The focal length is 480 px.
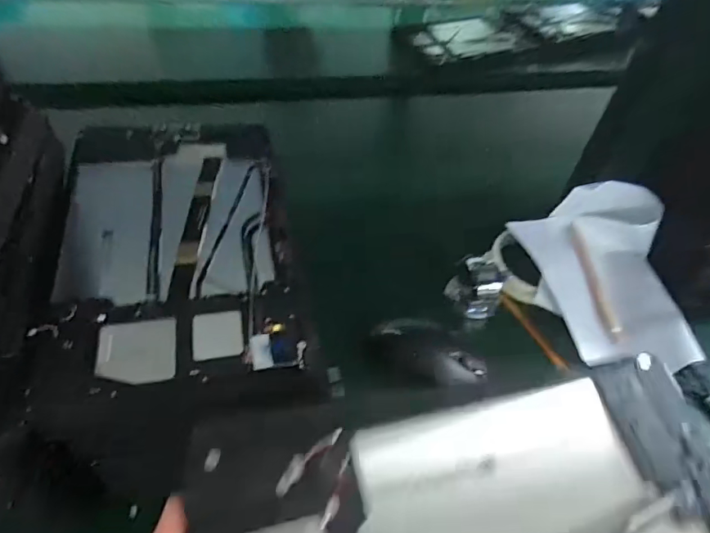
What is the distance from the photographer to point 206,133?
0.410 metres

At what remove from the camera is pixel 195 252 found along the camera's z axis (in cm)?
33.1

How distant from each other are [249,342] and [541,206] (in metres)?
0.421

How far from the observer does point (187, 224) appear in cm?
34.4

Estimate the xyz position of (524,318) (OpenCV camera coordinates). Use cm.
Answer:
(17.1, 5.3, 47.8)

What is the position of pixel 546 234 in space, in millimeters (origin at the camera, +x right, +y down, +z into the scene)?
(208, -35, 513)

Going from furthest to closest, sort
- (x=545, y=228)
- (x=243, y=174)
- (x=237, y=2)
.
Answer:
(x=237, y=2), (x=545, y=228), (x=243, y=174)

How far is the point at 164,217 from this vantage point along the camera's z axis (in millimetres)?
346

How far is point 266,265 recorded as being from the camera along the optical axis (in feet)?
1.077

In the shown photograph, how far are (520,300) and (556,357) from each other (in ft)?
0.219

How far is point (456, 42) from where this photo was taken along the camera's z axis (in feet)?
3.026

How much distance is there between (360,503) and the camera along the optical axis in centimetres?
19.4

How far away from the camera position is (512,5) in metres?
1.039

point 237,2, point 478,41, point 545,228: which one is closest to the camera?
point 545,228

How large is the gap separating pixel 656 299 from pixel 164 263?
47.7 cm

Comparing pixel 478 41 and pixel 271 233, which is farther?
pixel 478 41

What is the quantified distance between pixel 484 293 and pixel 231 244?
9.91 inches

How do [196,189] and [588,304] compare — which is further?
[588,304]

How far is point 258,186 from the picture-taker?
0.375 metres

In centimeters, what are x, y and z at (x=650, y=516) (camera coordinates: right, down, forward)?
(12.5, 10.5, 20.0)

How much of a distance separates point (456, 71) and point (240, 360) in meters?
0.708

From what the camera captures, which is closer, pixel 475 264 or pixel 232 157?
pixel 232 157

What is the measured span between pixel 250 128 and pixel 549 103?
1.111 ft
